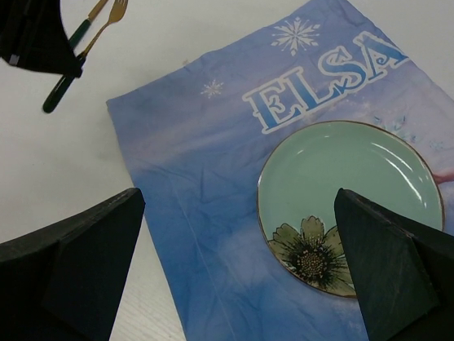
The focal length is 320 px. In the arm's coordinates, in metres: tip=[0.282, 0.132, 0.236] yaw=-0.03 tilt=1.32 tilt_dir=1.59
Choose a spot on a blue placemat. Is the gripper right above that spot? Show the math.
Blue placemat: at (199, 130)
Where the gripper would land: (273, 260)
Error right in the picture ≈ -0.094 m
Error up in the picture ≈ 0.170 m
Picture right, in the arm's axes = (cos(yaw), sin(yaw)) = (cos(-0.03), sin(-0.03)) = (1.000, -0.030)
Picture up, in the arm's axes = (-sin(yaw), cos(yaw)) = (0.030, 1.000)
Move = error right × picture right + error up × picture up = -0.094 × (1.000, -0.030) + 0.170 × (0.030, 1.000) = (-0.089, 0.173) m
Target = tip + move = (0.282, 0.132) + (-0.089, 0.173) = (0.193, 0.305) m
Distance to move = √((-0.089)² + 0.173²) = 0.195 m
Lined up (within 0.02 m)? 0.195 ≥ 0.02, so no
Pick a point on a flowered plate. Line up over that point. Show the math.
Flowered plate: at (327, 157)
Where the gripper would land: (273, 260)
Error right in the picture ≈ 0.070 m
Error up in the picture ≈ 0.118 m
Picture right, in the arm's axes = (cos(yaw), sin(yaw)) = (cos(-0.03), sin(-0.03)) = (1.000, -0.030)
Picture up, in the arm's axes = (-sin(yaw), cos(yaw)) = (0.030, 1.000)
Move = error right × picture right + error up × picture up = 0.070 × (1.000, -0.030) + 0.118 × (0.030, 1.000) = (0.074, 0.116) m
Target = tip + move = (0.282, 0.132) + (0.074, 0.116) = (0.356, 0.248) m
Distance to move = √(0.074² + 0.116²) = 0.138 m
Lined up already (within 0.02 m)? 0.138 ≥ 0.02, so no
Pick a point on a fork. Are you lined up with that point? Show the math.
Fork: at (55, 95)
Where the gripper would land: (273, 260)
Error right in the picture ≈ -0.252 m
Error up in the picture ≈ 0.183 m
Picture right, in the arm's axes = (cos(yaw), sin(yaw)) = (cos(-0.03), sin(-0.03)) = (1.000, -0.030)
Picture up, in the arm's axes = (-sin(yaw), cos(yaw)) = (0.030, 1.000)
Move = error right × picture right + error up × picture up = -0.252 × (1.000, -0.030) + 0.183 × (0.030, 1.000) = (-0.247, 0.191) m
Target = tip + move = (0.282, 0.132) + (-0.247, 0.191) = (0.035, 0.323) m
Distance to move = √((-0.247)² + 0.191²) = 0.312 m
Lined up (within 0.02 m)? 0.312 ≥ 0.02, so no
